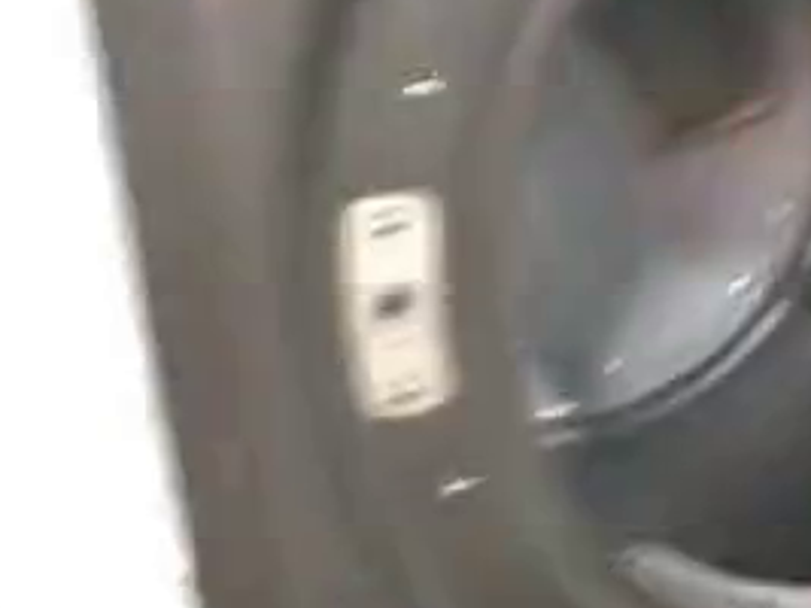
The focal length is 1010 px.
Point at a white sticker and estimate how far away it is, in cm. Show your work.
Position in the image: (387, 232)
Edges: (386, 196), (405, 418)
Span in pixels = √((405 - 386)² + (418 - 196)²) = 223 px
Actual span ≈ 8.4 cm
Depth = focal length × actual span / span in pixels = 1010 × 8.4 / 223 = 38.0 cm
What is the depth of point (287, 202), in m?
0.35
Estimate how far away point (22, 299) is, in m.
1.01
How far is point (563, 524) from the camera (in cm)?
42.8
